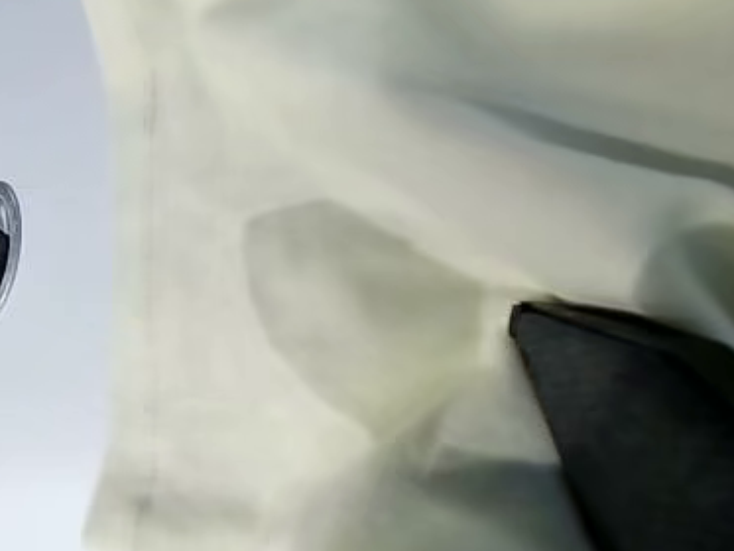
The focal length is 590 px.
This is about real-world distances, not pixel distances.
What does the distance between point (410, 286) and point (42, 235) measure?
0.632ft

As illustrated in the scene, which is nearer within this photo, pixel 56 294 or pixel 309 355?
pixel 309 355

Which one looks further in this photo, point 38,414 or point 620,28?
point 38,414

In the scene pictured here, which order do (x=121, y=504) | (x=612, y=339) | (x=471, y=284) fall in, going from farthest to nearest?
(x=121, y=504), (x=471, y=284), (x=612, y=339)

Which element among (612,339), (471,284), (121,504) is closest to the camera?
(612,339)

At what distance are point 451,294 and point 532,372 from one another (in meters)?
0.025

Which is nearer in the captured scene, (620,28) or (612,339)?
(612,339)

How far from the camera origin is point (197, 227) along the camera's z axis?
16.6 centimetres

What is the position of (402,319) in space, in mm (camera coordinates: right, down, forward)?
(6, 8, 112)

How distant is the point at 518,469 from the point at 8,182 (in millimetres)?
271

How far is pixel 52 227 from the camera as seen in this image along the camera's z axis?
233mm

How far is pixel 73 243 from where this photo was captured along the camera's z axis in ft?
0.722

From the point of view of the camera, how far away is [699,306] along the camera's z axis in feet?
0.285

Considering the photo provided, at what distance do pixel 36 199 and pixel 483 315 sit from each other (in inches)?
8.71

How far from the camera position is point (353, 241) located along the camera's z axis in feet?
0.405

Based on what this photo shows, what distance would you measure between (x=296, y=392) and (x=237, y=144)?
7.1 centimetres

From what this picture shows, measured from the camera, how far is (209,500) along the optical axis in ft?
0.475

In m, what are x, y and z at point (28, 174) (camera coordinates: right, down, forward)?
(-0.153, -0.047, 0.254)

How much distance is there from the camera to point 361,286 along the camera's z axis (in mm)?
119

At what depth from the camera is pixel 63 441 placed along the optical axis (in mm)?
200

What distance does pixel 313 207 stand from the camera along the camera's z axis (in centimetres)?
13.3

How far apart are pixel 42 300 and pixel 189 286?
106mm

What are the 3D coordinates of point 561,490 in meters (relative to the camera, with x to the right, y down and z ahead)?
(0.027, 0.030, 0.087)
